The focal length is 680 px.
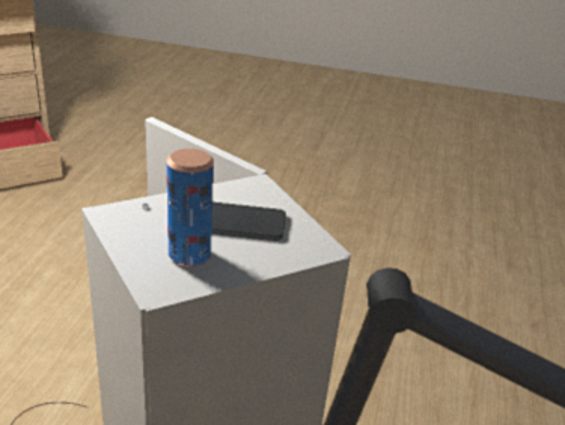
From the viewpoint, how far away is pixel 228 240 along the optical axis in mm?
867

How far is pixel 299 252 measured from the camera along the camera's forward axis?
857mm

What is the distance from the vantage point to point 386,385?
5.476 feet

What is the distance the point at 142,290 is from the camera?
0.765 metres

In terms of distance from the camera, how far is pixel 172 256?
808 mm

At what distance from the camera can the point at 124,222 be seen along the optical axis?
2.899 ft

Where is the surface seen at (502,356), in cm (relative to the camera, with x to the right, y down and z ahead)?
(32.2, 21.1, 100.3)

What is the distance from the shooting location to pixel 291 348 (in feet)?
2.920

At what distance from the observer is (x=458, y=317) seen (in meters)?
1.026

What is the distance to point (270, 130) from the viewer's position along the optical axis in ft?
9.535
